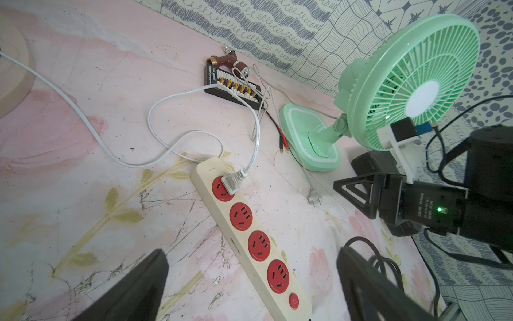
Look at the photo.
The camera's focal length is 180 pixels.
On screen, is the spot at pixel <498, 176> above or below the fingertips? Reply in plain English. In the shot, the spot at pixel <498, 176> is above the fingertips.
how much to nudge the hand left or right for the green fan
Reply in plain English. Lining my fingers up with the green fan takes a sideways move of 243 mm to the right.
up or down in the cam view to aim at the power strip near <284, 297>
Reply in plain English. Per the wrist feed, pointing the jaws at the power strip near <284, 297> needs a move down.
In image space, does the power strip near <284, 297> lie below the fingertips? Yes.
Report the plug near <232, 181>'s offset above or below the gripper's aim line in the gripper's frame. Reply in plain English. The TCP, moving up or down in the gripper's frame to center on the plug near <232, 181>, needs to go 53 mm down.
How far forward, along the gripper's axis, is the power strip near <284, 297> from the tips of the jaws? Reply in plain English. The approach-axis offset between the TCP and the power strip near <284, 297> is 72 mm.
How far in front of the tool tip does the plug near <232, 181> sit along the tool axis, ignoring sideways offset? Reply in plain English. Measured along the approach axis, the fingertips are short of the plug near <232, 181> by 146 mm.
